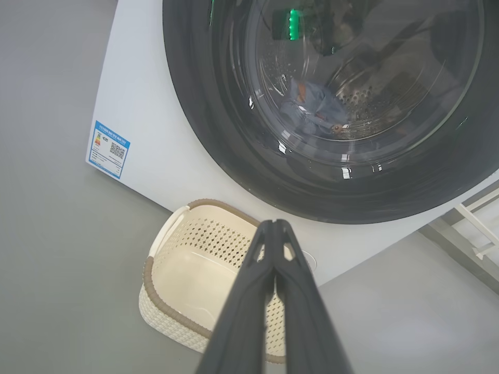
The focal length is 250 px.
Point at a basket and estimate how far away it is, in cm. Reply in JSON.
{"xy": [199, 247], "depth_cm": 56.1}
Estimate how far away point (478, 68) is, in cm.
30.7
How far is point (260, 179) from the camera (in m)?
0.426
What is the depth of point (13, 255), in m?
0.361
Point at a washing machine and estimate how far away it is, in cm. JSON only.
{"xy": [268, 68], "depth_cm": 36.8}
